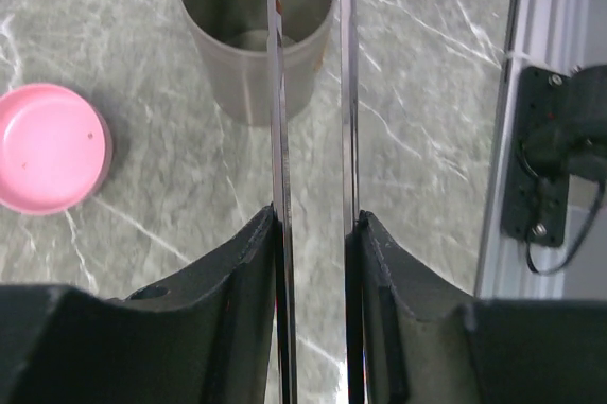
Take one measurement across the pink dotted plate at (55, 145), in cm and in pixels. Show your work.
True span ≈ 11.0 cm
Edge pixels: (56, 86), (56, 212)
Span in the image = 212 − 86 = 126 px
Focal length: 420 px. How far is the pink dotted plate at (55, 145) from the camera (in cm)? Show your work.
Distance = focal length × true span / span in the image = 420 × 11.0 / 126 = 36.7 cm
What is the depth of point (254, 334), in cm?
8.9
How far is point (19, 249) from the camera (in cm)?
36.2
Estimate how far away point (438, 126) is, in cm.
44.8
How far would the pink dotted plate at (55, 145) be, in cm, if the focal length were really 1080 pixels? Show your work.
Distance = focal length × true span / span in the image = 1080 × 11.0 / 126 = 94.3 cm
